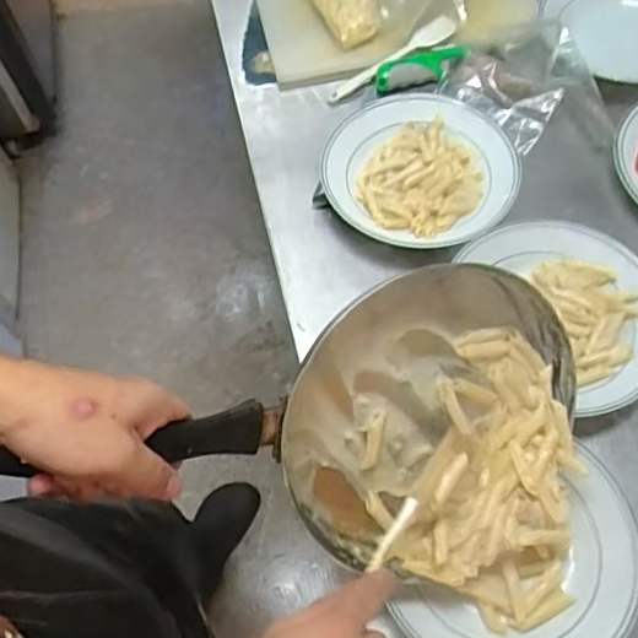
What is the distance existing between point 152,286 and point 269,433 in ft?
4.40

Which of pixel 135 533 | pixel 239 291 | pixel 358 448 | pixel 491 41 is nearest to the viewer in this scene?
pixel 358 448

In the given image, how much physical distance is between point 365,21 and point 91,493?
74.3 cm

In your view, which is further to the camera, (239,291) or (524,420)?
(239,291)

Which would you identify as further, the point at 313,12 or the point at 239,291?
the point at 239,291

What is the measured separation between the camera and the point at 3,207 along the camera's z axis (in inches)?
70.04

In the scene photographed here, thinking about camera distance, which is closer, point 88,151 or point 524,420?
point 524,420

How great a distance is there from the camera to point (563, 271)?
0.71 m

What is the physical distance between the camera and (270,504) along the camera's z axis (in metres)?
1.47

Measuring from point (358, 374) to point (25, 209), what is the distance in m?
1.67

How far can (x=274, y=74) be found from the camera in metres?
0.92

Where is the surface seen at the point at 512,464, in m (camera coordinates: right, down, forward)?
(0.164, 0.123, 0.580)

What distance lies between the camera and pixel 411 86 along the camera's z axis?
0.89 metres

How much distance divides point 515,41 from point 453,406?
0.55 metres

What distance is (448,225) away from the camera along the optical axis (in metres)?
0.77

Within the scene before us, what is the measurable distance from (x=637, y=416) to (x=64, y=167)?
1.77 metres

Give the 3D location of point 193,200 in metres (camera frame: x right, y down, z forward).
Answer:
(-0.348, -0.328, 1.891)

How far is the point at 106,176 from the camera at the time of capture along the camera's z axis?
199.2 cm

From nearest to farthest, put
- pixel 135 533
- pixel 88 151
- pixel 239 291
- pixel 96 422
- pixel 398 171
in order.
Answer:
pixel 96 422 → pixel 135 533 → pixel 398 171 → pixel 239 291 → pixel 88 151

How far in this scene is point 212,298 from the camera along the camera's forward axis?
5.786 feet

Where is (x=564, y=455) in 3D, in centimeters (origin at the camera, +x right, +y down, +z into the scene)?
(20.9, 11.6, 58.0)

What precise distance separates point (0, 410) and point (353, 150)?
22.74 inches

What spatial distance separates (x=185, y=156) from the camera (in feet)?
6.52
